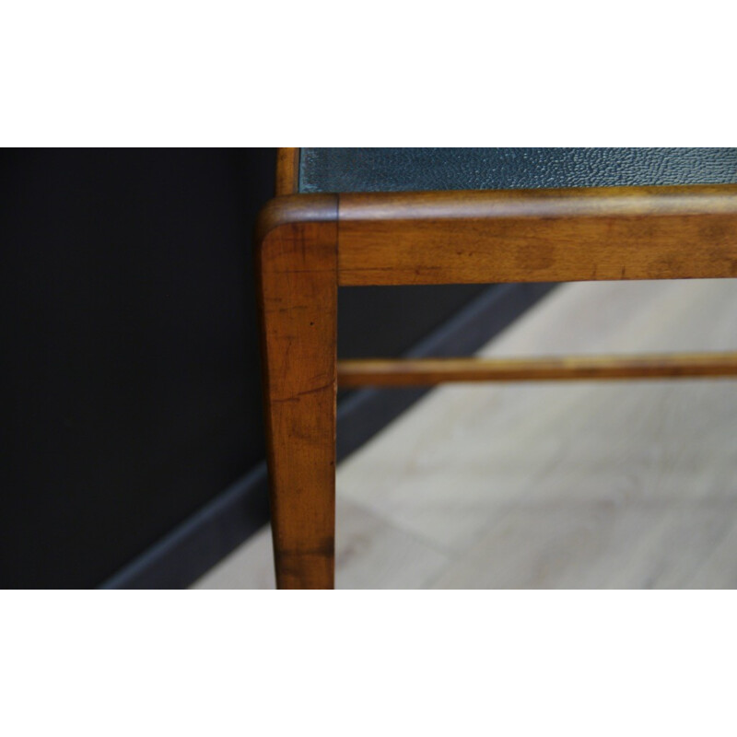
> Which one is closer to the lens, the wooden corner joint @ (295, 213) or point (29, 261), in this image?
the wooden corner joint @ (295, 213)
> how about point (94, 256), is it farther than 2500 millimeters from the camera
no
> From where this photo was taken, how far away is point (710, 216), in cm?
89.9 centimeters
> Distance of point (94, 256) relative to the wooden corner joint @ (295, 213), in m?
0.279 meters
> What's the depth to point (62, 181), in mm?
1055 millimeters
